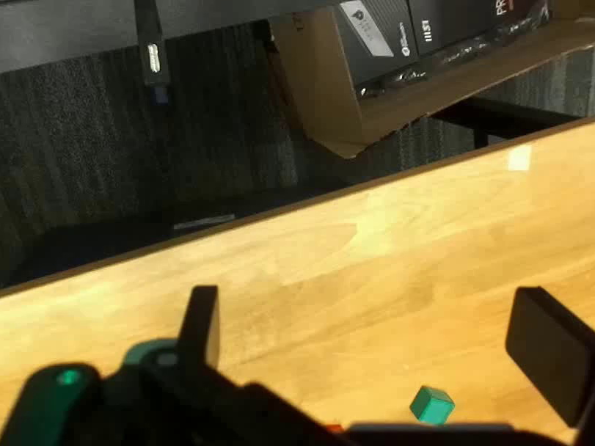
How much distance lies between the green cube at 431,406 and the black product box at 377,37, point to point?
A string stretched from the green cube at 431,406 to the black product box at 377,37 would measure 0.716 m.
